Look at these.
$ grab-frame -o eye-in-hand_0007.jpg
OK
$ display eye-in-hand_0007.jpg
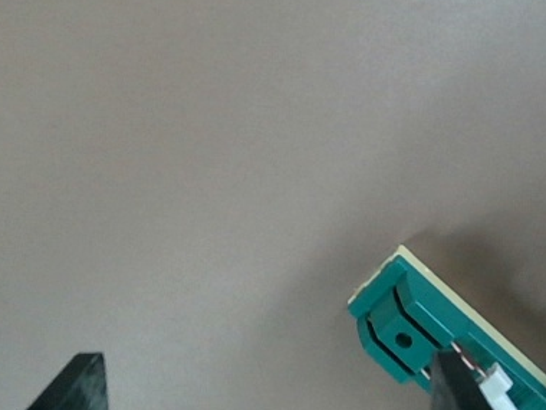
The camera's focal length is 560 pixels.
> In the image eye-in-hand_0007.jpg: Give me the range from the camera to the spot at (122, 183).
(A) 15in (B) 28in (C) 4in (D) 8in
(A)
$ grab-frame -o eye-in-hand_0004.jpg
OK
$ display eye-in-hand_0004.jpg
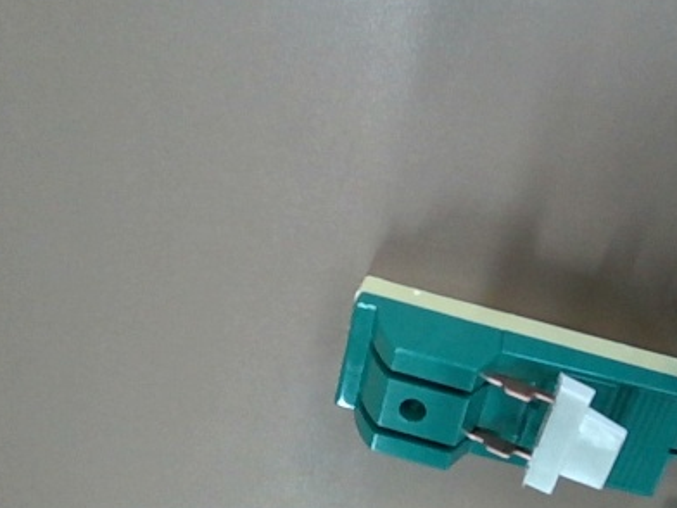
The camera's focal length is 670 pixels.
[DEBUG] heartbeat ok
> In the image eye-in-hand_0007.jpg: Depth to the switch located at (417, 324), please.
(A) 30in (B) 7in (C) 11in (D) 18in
(C)
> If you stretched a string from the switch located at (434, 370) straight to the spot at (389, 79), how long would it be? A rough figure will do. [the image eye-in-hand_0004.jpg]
4in
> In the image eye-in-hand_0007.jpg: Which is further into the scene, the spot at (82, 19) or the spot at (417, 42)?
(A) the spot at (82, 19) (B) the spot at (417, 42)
(A)
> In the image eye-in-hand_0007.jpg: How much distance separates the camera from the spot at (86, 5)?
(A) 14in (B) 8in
(A)
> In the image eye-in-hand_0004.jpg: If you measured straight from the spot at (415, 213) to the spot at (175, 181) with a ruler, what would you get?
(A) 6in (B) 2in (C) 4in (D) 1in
(C)
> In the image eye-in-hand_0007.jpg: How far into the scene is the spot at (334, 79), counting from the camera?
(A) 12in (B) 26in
(A)
